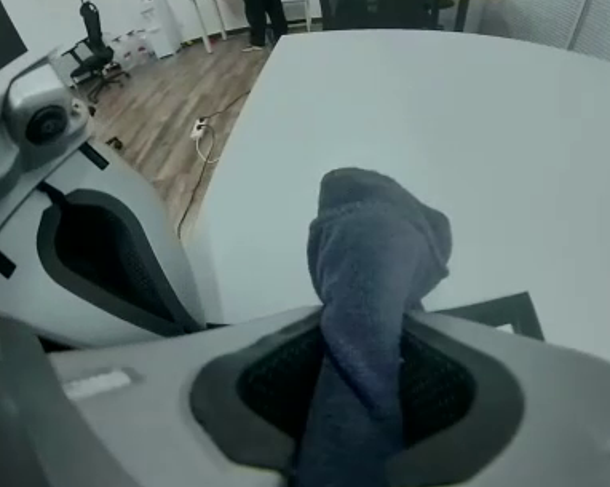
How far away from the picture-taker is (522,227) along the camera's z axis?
13.3cm

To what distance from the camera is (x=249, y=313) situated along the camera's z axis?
15.1cm

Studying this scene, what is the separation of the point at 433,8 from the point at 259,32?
1.897 metres

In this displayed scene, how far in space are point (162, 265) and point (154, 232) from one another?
1.7 cm

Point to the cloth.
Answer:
(379, 251)

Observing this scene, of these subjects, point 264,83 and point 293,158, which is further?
point 264,83

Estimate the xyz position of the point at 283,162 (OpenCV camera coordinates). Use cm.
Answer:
(-2.0, -7.0, 20.6)

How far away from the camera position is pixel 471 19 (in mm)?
1329

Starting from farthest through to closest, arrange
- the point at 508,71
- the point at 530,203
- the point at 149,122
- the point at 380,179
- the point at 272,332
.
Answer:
the point at 149,122 > the point at 508,71 > the point at 530,203 > the point at 380,179 > the point at 272,332

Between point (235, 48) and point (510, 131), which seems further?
point (235, 48)

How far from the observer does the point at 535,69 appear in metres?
0.222

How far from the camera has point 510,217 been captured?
0.138 metres

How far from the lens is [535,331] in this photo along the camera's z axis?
0.100m

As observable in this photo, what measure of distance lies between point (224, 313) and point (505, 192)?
0.221 meters

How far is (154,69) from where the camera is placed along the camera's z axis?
268.7 cm

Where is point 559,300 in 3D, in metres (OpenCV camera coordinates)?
(0.158, 0.047, 0.106)

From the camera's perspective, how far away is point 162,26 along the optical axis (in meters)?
2.433

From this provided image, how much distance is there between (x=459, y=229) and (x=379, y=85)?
20.8cm
